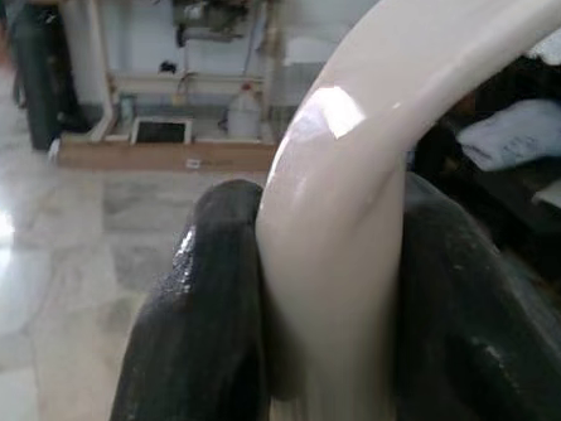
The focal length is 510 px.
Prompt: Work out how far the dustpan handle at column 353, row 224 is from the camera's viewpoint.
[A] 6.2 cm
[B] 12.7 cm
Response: A

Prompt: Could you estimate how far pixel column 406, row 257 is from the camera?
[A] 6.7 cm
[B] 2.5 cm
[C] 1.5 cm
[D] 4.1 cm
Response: A

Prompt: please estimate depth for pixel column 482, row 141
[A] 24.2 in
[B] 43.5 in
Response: B

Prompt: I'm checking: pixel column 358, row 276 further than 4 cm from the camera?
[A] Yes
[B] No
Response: A

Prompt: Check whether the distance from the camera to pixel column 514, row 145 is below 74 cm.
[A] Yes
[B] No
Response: B

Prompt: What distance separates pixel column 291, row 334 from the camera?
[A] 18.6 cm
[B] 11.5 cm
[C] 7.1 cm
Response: C

